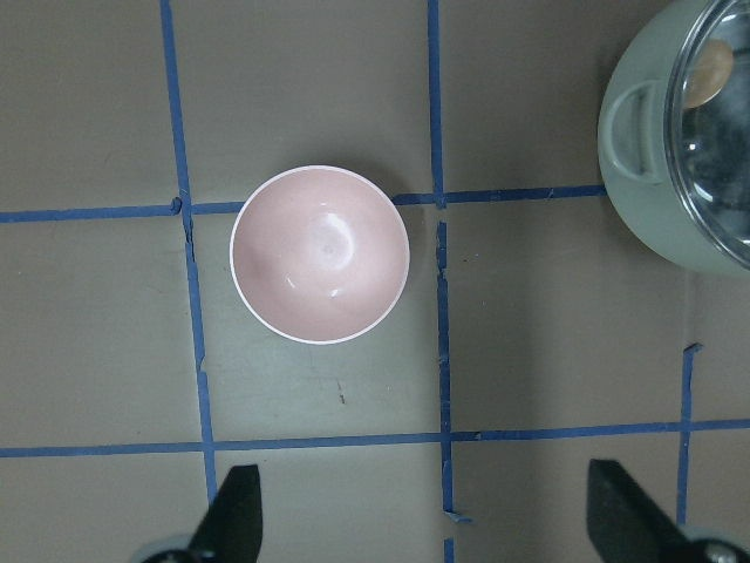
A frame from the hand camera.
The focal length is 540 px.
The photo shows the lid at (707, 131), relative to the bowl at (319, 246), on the right.
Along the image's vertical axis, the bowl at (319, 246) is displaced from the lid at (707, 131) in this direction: down.
